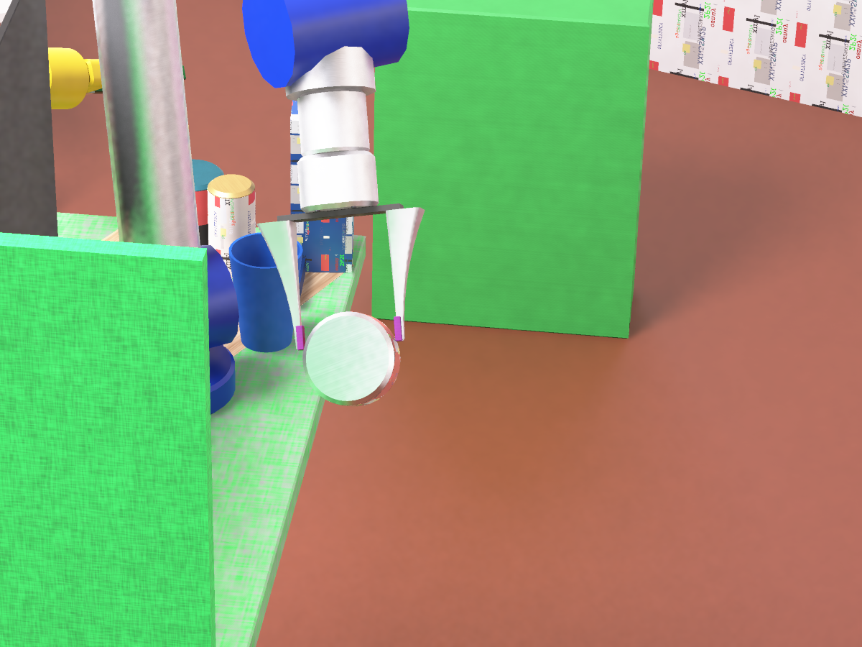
Operator: Quick one: depth of the spot at pixel (345, 147)? Measure in m. Digits only.
Robot: 2.49
Operator: Quick one: depth of the cup near (261, 295)? Measure in m. Digits only.
Robot: 2.98
Operator: Quick one: depth of the can near (351, 359)? Measure in m. Digits only.
Robot: 2.49
